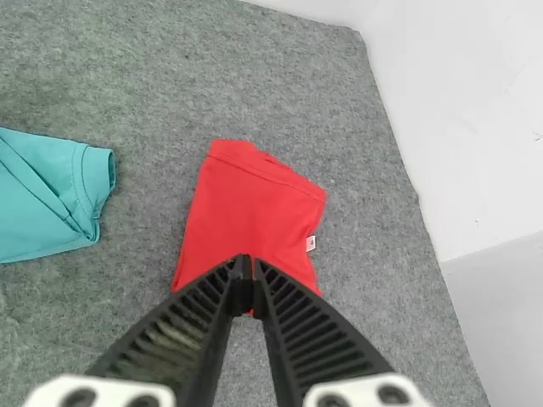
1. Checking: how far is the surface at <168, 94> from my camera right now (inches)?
About 16.7 in.
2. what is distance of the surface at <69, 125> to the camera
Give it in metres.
About 0.362 m.
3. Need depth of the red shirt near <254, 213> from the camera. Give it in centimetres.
About 36.8 cm.
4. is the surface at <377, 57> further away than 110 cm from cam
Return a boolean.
False
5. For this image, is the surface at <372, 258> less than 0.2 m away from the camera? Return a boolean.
False
